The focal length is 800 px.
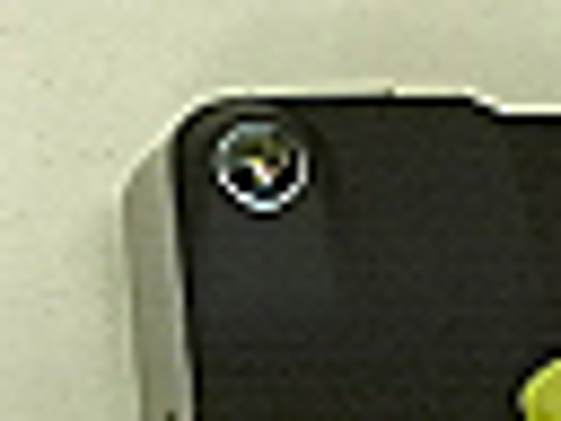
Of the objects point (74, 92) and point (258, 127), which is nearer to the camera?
point (258, 127)

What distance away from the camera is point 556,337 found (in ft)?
1.554

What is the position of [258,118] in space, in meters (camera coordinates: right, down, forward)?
(-0.011, -0.056, 0.513)

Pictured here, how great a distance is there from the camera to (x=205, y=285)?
1.549 feet

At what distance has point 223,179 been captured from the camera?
49.1cm

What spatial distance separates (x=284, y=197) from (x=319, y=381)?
11.4 centimetres

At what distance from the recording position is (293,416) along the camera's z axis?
0.441 metres

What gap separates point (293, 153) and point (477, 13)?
492 mm

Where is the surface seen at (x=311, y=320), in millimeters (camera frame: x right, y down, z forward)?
(18, 64, 468)

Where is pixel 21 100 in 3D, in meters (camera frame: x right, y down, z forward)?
(-0.225, -0.096, 0.803)

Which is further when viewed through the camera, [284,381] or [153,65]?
[153,65]

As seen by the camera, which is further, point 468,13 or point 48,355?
point 468,13

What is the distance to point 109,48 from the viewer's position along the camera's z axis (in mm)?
832

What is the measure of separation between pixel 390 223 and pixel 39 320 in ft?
1.159

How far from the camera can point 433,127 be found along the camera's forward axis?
536 mm

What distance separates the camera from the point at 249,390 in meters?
0.447

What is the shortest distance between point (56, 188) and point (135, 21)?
18.8 centimetres

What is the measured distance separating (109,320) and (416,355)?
33.4 cm

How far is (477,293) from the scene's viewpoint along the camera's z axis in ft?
1.587

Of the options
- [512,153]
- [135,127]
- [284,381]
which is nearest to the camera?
[284,381]

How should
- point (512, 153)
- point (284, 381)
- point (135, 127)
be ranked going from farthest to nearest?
1. point (135, 127)
2. point (512, 153)
3. point (284, 381)

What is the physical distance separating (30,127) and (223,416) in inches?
17.35

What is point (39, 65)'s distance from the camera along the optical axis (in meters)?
0.817
